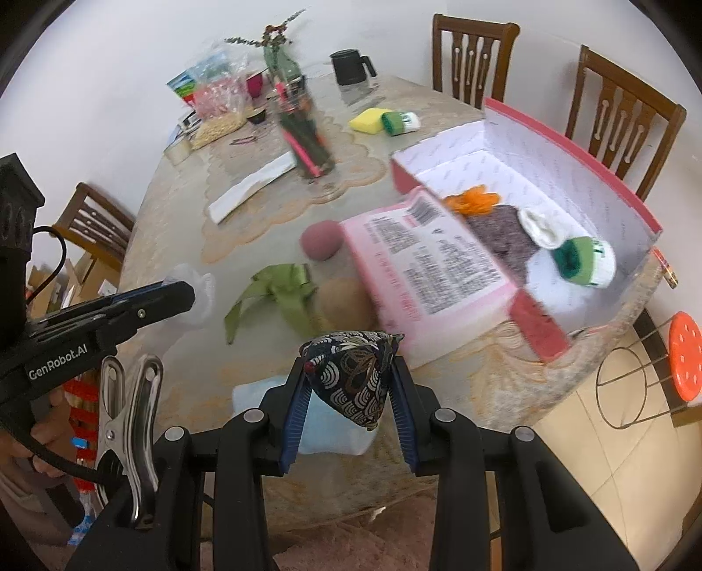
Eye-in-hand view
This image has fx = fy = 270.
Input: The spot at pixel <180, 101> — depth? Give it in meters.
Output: Close to 0.770m.
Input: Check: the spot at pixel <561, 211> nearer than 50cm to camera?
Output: yes
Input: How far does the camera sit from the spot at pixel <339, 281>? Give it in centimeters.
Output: Roughly 23.3cm.
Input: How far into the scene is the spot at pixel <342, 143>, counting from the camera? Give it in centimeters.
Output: 41.9cm, roughly.
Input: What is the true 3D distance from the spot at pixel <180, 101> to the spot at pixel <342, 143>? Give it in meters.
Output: Best guess: 0.999m.
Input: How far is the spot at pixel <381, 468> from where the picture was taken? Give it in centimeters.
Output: Approximately 18.1cm.
